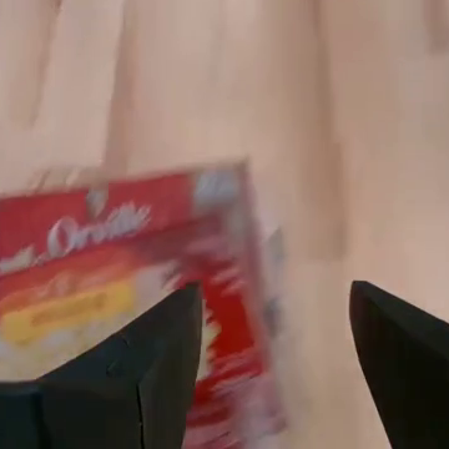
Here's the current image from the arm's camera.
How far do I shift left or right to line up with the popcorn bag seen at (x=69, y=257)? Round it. That's 10cm to the left.
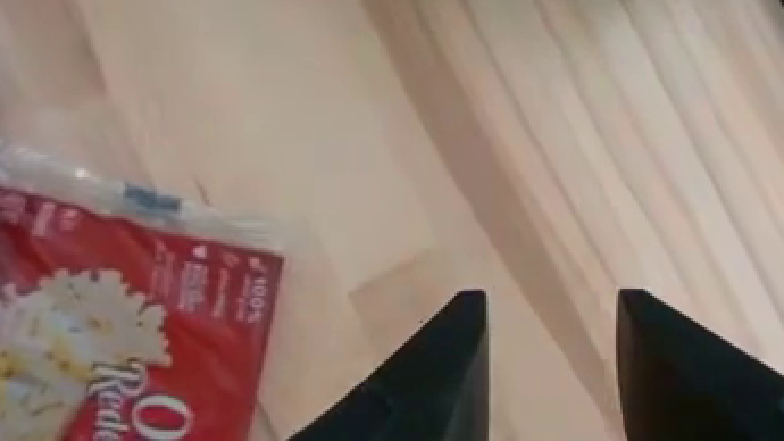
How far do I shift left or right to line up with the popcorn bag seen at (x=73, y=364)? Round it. That's 14cm to the left.
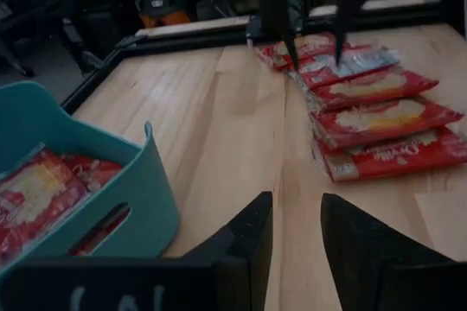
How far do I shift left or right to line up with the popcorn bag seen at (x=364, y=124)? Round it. That's 9cm to the right.
